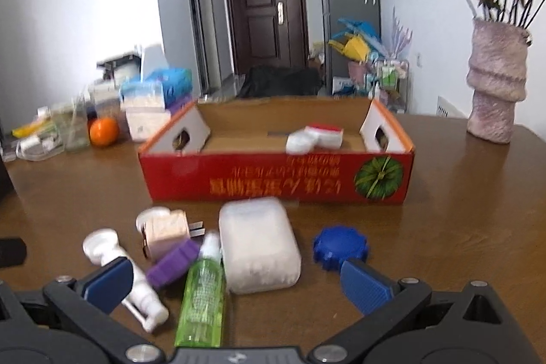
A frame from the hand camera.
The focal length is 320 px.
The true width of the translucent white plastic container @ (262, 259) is 0.06 meters.
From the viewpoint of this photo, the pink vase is 0.42 meters away.
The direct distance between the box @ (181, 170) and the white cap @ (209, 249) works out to 0.13 meters.
